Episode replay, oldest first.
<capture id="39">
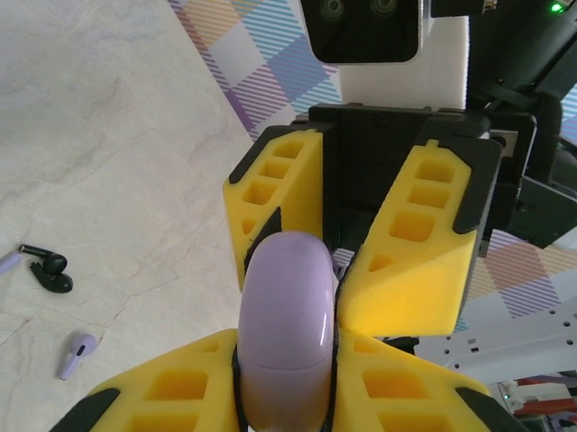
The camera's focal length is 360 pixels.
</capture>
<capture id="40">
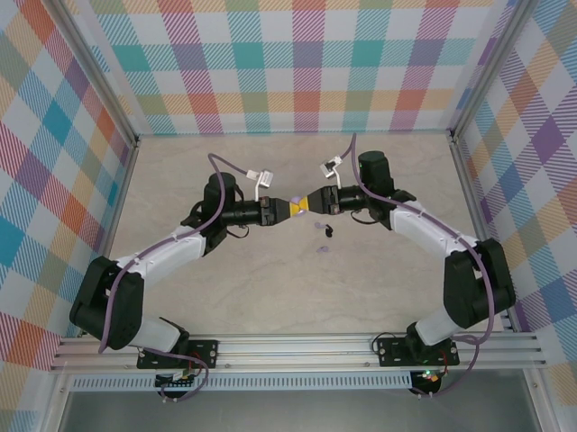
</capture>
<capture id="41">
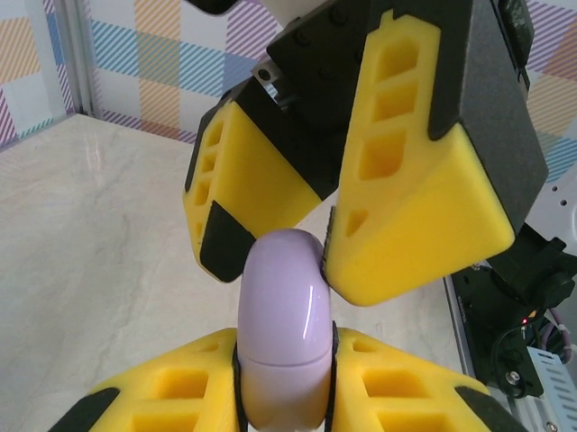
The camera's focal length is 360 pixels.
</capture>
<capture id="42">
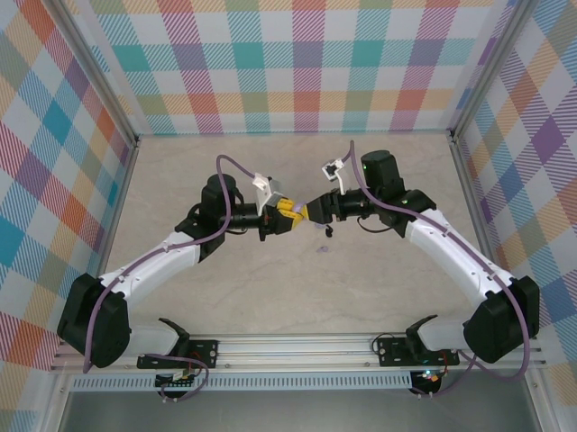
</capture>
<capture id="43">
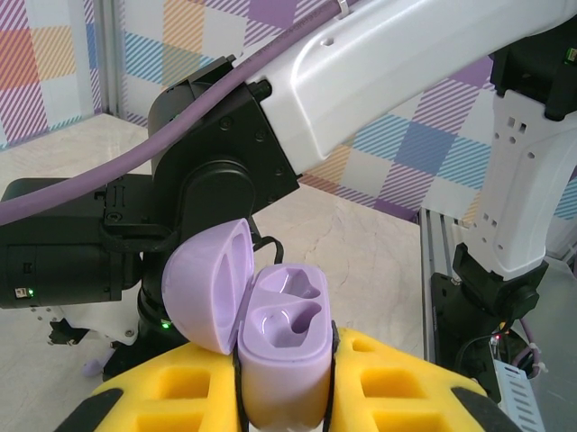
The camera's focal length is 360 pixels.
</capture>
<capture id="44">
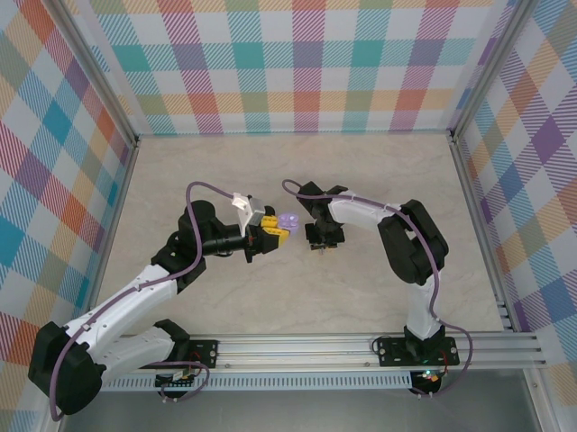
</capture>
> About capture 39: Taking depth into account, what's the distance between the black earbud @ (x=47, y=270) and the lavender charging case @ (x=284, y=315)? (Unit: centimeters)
Close to 26.0 centimetres.
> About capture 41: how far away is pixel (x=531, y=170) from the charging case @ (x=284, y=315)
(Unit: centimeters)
Approximately 6.8 centimetres.
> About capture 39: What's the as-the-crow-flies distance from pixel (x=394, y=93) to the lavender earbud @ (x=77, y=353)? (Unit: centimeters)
I'd say 26.2 centimetres.
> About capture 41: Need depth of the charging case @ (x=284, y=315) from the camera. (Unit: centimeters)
Estimated at 6.6 centimetres.
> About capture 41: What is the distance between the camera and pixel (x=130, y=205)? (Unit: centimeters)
It's 51.2 centimetres away.
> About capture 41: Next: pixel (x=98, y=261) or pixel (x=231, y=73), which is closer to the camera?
Pixel (x=98, y=261) is closest.
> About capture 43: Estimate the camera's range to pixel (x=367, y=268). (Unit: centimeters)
Roughly 54.4 centimetres.
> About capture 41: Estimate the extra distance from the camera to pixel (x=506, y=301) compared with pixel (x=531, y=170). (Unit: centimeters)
32.5 centimetres behind.
